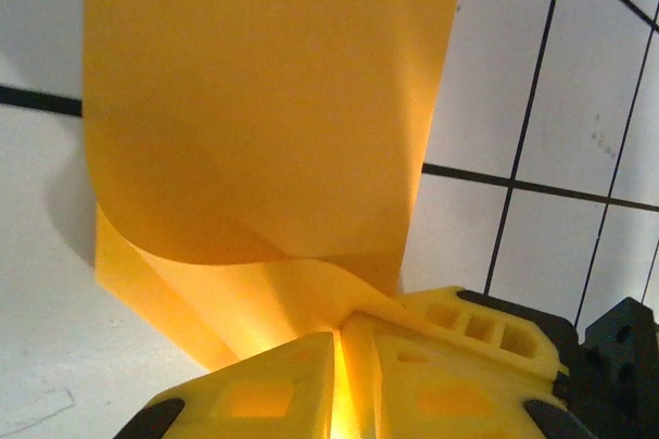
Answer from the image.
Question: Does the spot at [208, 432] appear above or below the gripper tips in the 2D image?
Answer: Below

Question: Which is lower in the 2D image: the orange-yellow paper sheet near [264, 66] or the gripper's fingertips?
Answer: The gripper's fingertips

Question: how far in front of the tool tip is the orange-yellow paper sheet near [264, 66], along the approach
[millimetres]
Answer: About 48 millimeters

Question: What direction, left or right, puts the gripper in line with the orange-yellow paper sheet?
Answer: Left

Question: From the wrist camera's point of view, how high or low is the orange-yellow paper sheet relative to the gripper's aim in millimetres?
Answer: 53 millimeters up

